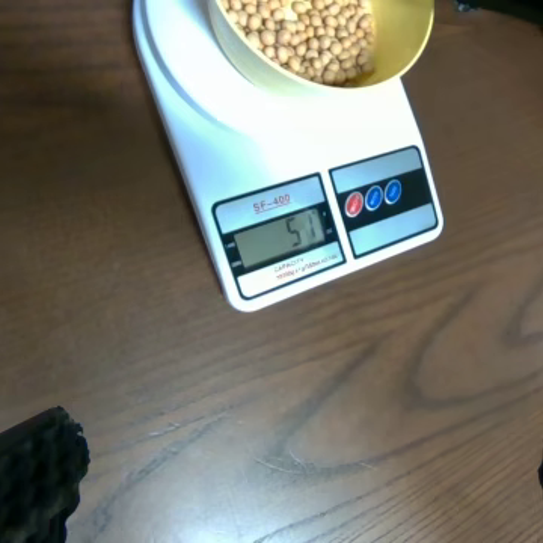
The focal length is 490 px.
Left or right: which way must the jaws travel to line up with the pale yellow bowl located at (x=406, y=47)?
right
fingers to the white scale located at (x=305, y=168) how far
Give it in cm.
21.2
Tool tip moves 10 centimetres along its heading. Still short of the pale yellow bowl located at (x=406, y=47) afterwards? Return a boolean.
True
